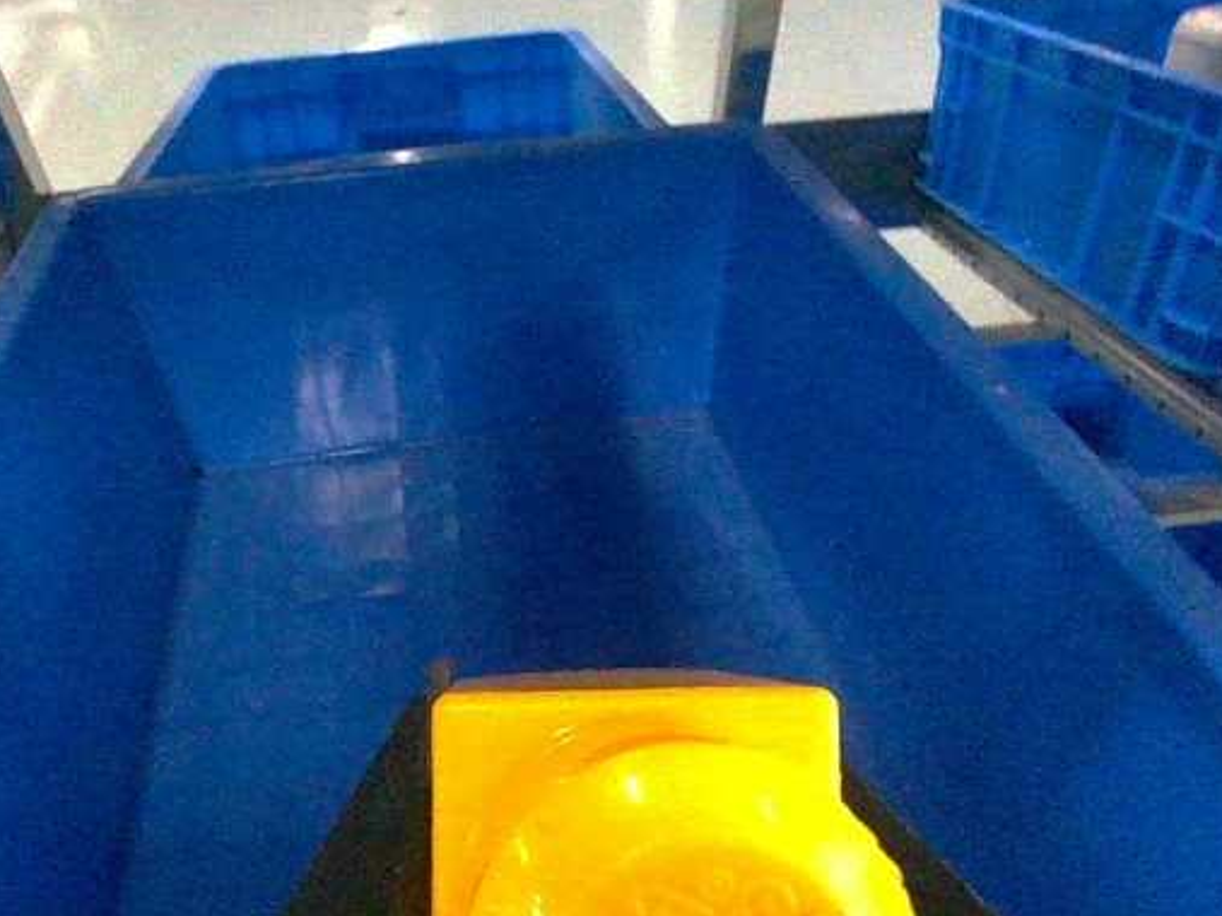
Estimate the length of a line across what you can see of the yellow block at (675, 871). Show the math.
Real size ~ 3.0 cm
Edge pixels: (432, 871), (897, 871)
Size in pixels = 897 - 432 = 465 px
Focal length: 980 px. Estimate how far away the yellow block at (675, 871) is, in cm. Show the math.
Distance = focal length * real size / size in pixels = 980 * 3.0 / 465 = 6.3 cm
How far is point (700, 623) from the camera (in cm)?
47.7
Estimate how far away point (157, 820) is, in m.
0.415
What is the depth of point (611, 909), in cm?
6.2
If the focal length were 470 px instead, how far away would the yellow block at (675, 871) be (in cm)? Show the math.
Distance = focal length * real size / size in pixels = 470 * 3.0 / 465 = 3.0 cm
